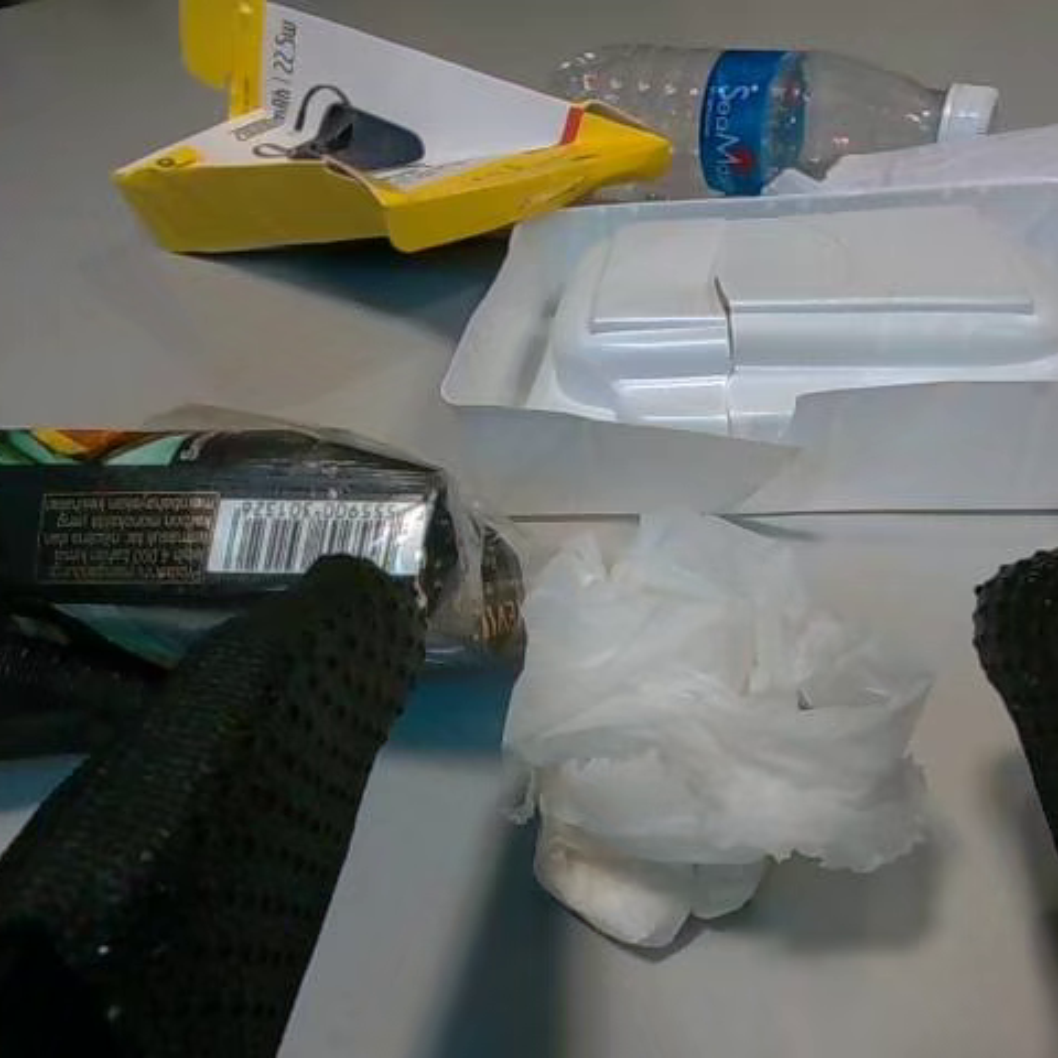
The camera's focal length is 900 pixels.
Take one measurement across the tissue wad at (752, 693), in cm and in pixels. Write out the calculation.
Real size ≈ 5.2 cm
Edge pixels: (513, 782), (888, 644)
Size in pixels = √((888 - 513)² + (782 - 644)²) = 400 px
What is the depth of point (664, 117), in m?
0.287
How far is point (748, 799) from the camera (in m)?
0.104
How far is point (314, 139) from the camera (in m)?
0.308
